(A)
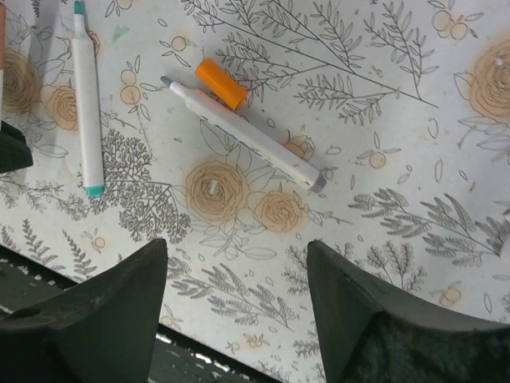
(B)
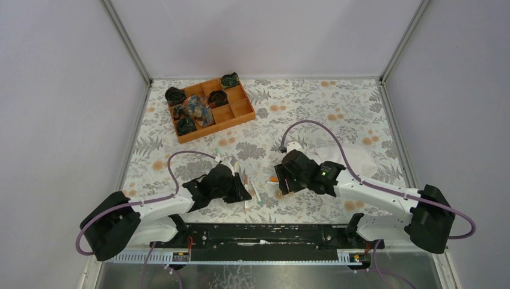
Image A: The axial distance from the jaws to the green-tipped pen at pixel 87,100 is 0.102 m.
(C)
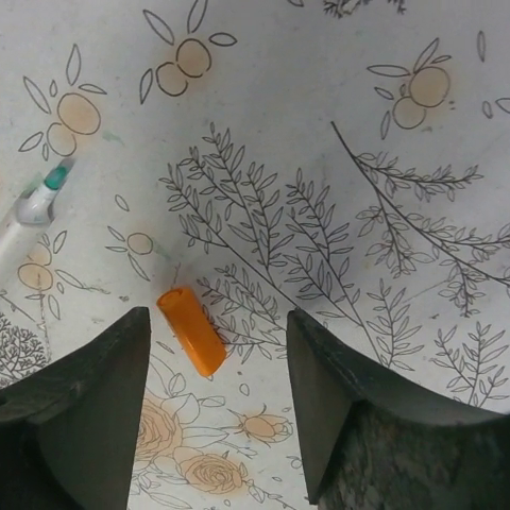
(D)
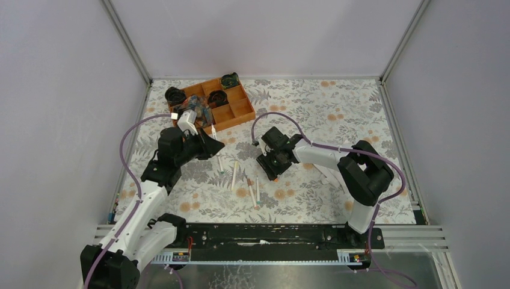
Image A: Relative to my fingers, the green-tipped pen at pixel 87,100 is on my left.
